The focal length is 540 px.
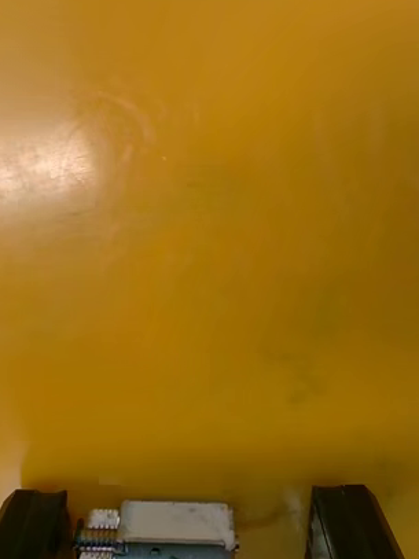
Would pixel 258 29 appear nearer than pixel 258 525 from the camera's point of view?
Yes

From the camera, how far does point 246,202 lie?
0.297ft

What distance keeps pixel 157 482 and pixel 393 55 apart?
8.6cm

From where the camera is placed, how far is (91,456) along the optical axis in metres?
0.101

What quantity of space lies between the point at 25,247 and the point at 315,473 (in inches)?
2.62

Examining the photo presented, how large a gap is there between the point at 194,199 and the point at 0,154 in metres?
0.033

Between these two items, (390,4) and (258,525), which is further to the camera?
(258,525)

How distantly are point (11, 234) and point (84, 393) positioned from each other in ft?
0.103

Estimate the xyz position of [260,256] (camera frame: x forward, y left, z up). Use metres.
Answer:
(0.093, -0.009, 0.004)

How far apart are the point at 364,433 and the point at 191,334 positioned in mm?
37

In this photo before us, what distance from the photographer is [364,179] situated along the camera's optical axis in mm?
90

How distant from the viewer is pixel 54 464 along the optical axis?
102 millimetres

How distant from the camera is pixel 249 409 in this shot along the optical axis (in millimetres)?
99

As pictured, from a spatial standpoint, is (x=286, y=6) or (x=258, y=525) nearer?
(x=286, y=6)

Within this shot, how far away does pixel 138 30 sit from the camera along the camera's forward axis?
8.4cm

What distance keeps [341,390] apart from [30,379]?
0.184 ft

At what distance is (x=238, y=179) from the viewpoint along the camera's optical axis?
0.294ft

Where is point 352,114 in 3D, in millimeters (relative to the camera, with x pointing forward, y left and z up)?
(87, -23, 27)

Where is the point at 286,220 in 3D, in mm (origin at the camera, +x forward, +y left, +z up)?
(91, -13, 10)

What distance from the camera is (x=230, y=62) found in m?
0.085

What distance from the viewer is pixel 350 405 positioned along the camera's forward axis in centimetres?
9.9
